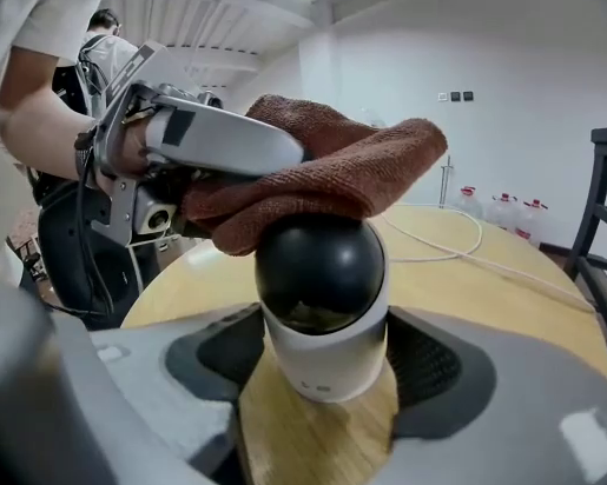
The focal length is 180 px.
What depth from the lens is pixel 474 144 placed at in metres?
0.950

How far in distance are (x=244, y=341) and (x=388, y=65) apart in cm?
217.3

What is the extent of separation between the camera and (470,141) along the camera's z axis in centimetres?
96.4

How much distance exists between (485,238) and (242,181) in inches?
13.36

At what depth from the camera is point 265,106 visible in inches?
3.21

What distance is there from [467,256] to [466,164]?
1631mm

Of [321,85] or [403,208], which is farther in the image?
[321,85]

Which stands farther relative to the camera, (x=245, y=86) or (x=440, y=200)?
(x=245, y=86)

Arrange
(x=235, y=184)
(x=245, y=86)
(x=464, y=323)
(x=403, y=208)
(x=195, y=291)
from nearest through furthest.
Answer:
(x=464, y=323), (x=235, y=184), (x=195, y=291), (x=403, y=208), (x=245, y=86)

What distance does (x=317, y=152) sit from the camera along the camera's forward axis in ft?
0.274

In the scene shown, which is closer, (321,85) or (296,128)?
(296,128)

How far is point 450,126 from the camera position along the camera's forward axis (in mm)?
1031

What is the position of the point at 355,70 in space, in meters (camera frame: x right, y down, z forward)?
(0.513, -1.836, 1.333)

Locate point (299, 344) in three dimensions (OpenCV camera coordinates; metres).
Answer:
(-0.002, 0.045, 0.074)

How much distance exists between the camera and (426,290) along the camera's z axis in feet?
0.515

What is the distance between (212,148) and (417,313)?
11.5cm

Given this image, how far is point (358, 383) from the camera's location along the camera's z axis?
0.287 ft

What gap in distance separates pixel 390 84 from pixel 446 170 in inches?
39.48

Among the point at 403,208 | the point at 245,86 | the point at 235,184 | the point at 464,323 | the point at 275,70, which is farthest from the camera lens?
the point at 245,86

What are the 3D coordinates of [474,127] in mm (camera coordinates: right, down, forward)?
(1397, -921, 888)

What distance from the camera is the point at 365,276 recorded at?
64mm

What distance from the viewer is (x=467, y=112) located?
0.871 m

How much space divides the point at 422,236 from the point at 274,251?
10.68 inches
